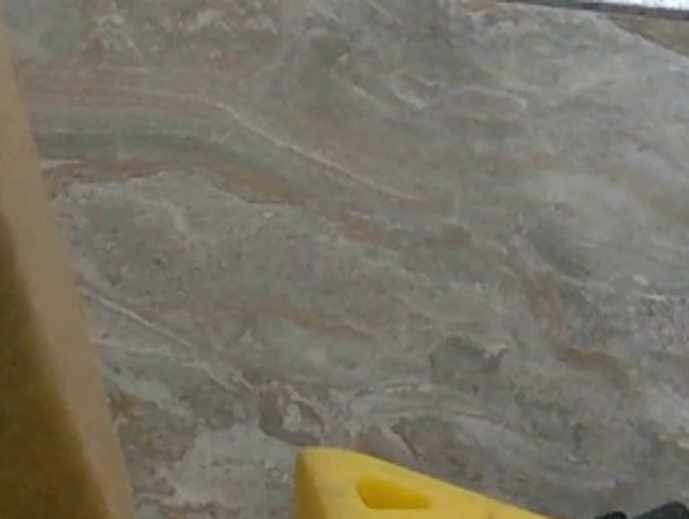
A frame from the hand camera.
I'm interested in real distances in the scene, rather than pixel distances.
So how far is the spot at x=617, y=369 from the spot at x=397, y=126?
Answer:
~14.3 centimetres.
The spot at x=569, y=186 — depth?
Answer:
~48.3 centimetres.
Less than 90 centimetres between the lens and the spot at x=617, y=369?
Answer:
Yes.
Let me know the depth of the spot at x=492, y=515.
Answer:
~8.3 centimetres.
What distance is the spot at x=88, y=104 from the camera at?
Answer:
~41.8 centimetres.
